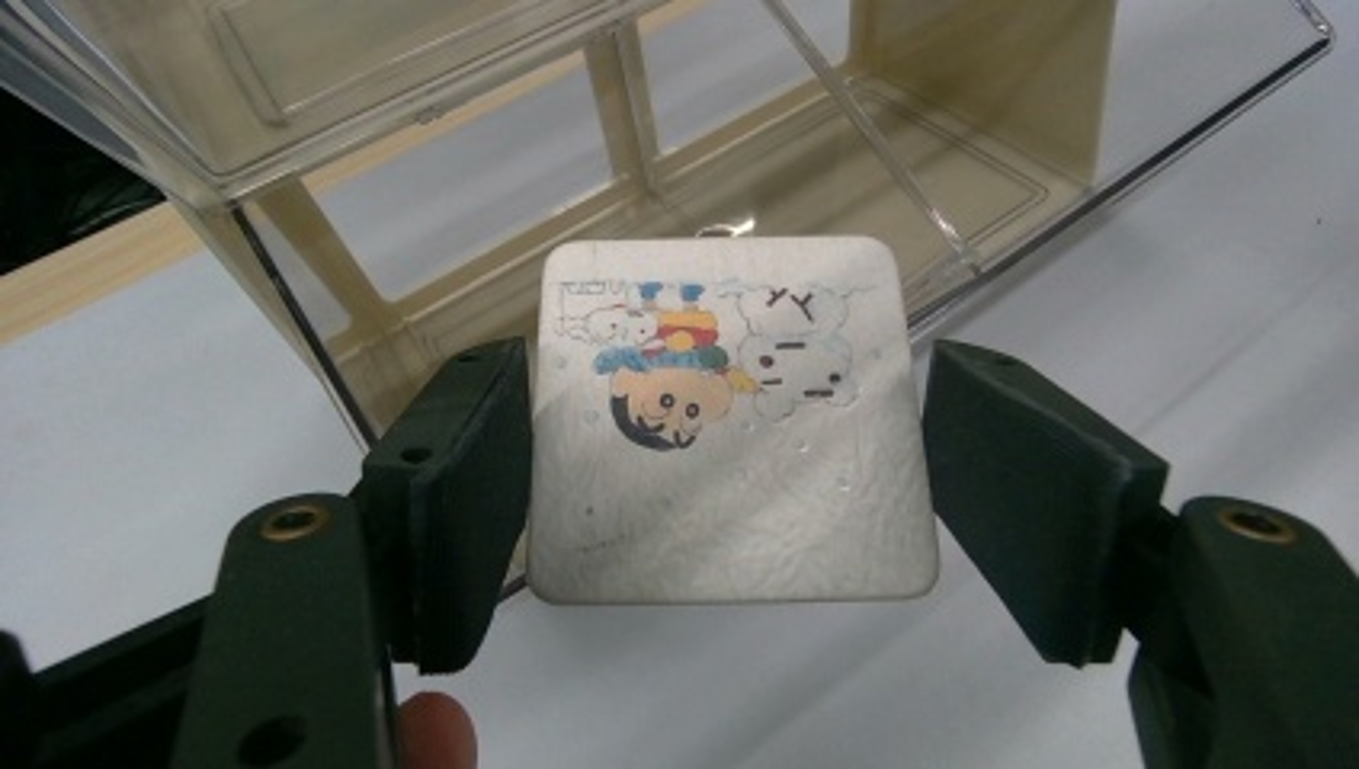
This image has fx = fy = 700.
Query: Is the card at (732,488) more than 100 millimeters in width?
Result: no
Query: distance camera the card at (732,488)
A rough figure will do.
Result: 0.09 meters
